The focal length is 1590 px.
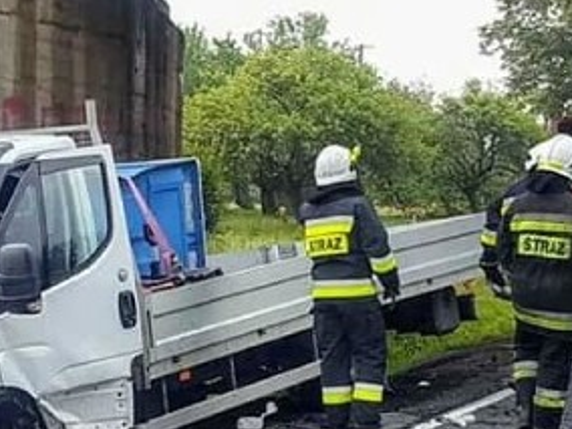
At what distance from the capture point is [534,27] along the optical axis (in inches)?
1625

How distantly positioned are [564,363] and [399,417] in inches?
63.1

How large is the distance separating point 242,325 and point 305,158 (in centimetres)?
3379

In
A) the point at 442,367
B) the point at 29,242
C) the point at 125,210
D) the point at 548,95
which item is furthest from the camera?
the point at 548,95

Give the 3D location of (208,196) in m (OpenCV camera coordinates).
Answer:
(-1.60, -0.37, 32.89)

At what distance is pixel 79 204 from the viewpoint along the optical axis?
31.2 ft

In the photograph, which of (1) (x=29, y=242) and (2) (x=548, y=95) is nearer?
(1) (x=29, y=242)

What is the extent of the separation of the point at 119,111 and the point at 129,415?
993 centimetres

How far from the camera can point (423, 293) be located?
1355 centimetres

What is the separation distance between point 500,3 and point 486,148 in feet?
13.6

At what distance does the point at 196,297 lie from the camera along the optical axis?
33.4 ft

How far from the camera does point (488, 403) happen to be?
472 inches

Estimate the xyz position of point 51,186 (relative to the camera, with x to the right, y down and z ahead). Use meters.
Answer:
(-1.38, -0.17, 9.30)

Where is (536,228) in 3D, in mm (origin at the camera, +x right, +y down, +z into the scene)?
(1531, 91, 9915)

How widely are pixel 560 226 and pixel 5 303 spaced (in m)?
3.48

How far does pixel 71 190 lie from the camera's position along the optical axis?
9.49 meters

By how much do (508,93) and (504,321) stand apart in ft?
83.0

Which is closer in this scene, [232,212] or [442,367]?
[442,367]

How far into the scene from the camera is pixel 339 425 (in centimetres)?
1018

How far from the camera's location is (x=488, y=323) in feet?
64.1

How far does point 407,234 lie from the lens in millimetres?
13291

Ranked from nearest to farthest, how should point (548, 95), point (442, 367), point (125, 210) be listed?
1. point (125, 210)
2. point (442, 367)
3. point (548, 95)

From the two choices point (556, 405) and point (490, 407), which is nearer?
point (556, 405)
